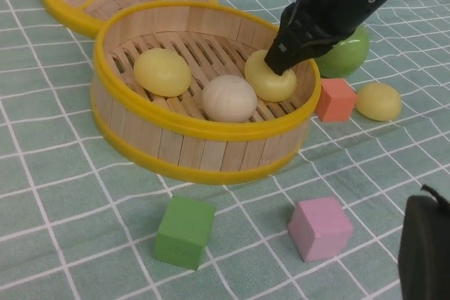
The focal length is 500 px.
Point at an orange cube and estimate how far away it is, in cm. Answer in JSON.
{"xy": [338, 96], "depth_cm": 53.8}
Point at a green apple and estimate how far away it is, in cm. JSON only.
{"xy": [341, 62], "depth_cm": 60.8}
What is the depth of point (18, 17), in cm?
57.1
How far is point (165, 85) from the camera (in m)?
0.454
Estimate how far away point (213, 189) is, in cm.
43.1
